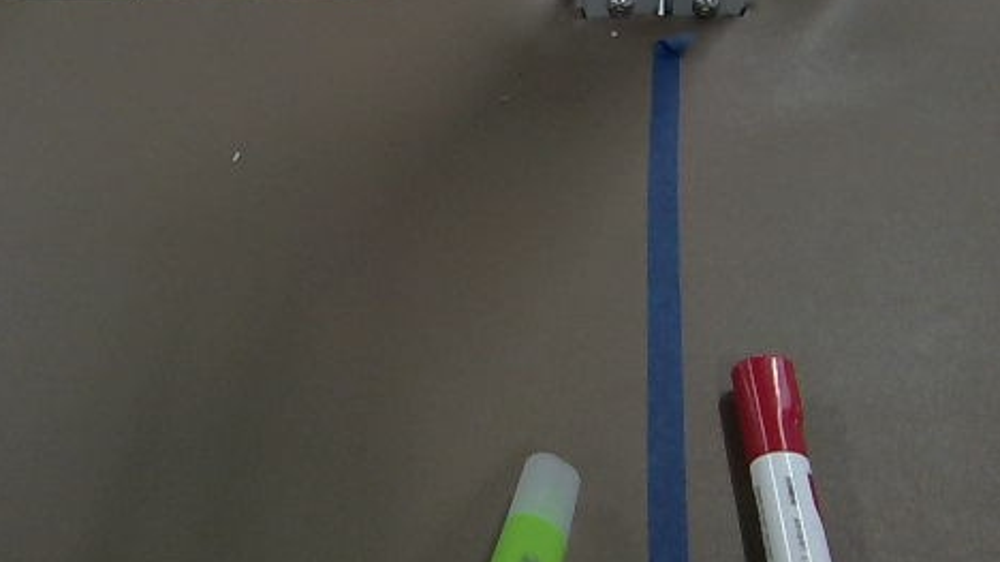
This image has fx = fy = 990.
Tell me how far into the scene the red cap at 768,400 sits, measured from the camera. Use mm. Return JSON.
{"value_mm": 271}

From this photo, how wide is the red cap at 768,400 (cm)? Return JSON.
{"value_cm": 1.6}

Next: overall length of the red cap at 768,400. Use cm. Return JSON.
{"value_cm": 2.8}

